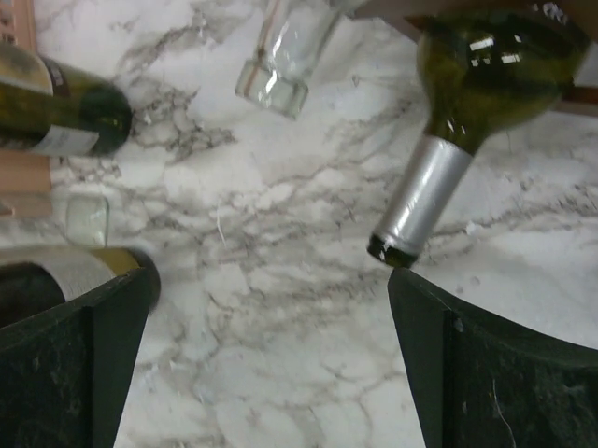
Q1. If the gripper had to move its fingertip point to the wine bottle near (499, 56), what x, y, z displacement in metres along the camera axes (x forward, y right, z down) would that be?
A1. (0.027, 0.099, -0.094)

